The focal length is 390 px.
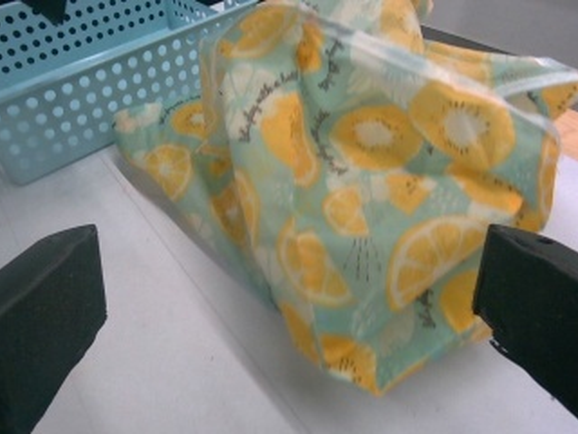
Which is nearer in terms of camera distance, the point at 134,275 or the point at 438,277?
the point at 438,277

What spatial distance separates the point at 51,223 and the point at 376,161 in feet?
0.85

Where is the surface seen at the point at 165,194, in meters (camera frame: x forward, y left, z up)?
(0.319, 0.103, 0.019)

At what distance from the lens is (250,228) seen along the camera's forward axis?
0.604 feet

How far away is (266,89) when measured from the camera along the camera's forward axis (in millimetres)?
191

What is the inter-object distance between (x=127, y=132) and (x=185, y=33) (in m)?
0.11

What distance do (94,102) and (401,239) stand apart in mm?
286

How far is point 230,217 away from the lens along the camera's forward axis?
0.876 feet

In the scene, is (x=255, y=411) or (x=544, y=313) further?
(x=255, y=411)

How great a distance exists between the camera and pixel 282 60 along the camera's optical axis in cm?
19.4

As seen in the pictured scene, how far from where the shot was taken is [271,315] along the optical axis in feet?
0.81

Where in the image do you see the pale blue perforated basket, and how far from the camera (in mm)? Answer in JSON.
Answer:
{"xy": [51, 82], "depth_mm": 289}

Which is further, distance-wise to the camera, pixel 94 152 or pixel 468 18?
pixel 468 18

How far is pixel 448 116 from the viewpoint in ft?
0.57

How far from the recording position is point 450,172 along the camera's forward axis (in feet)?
0.60

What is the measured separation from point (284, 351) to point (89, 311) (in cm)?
16.8

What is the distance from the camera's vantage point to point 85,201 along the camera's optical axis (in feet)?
1.04

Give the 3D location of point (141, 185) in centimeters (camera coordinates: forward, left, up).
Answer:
(32.7, 12.7, 2.7)

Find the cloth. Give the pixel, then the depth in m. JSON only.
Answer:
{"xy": [358, 181], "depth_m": 0.187}
